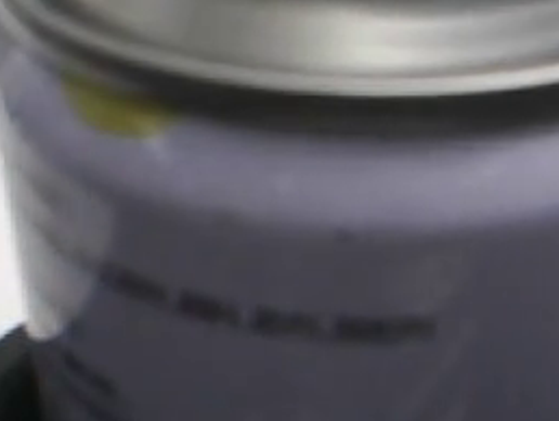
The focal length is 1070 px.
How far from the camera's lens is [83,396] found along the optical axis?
8.3cm

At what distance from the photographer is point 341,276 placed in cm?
6.7

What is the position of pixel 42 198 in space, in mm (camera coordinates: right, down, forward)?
(-16, -1, 75)

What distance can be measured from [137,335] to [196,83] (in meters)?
0.018

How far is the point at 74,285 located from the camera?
76mm

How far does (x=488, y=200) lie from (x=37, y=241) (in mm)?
32

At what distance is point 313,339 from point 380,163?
0.041ft

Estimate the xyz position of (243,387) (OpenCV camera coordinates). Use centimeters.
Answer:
(-0.2, 1.2, 7.3)

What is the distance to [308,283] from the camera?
0.068 m

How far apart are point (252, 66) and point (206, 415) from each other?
0.082 ft

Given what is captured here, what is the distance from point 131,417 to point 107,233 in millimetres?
16

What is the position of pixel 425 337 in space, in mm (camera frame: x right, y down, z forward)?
(10, 8, 70)

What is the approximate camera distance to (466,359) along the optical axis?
2.84 inches

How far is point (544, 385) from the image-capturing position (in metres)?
0.077

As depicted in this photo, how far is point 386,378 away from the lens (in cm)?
7.2

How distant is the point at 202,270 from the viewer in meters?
0.069

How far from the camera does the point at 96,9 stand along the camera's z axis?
2.91 inches
